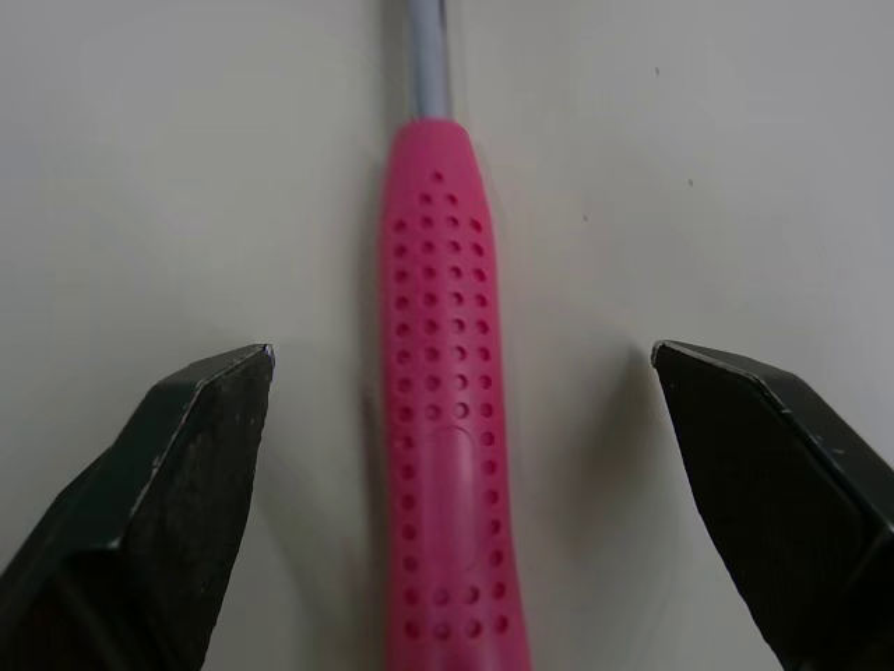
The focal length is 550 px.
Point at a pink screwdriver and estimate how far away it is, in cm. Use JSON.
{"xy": [454, 597], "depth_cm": 8.4}
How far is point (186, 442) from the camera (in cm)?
6.3
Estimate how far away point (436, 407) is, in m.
0.094
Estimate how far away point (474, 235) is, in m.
0.103
